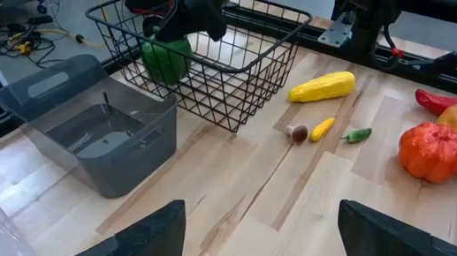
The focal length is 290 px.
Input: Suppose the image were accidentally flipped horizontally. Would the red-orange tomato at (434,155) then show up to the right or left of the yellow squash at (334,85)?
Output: left
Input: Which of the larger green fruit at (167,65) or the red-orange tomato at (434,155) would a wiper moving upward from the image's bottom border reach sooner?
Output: the red-orange tomato
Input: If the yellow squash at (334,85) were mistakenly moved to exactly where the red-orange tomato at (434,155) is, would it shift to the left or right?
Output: right
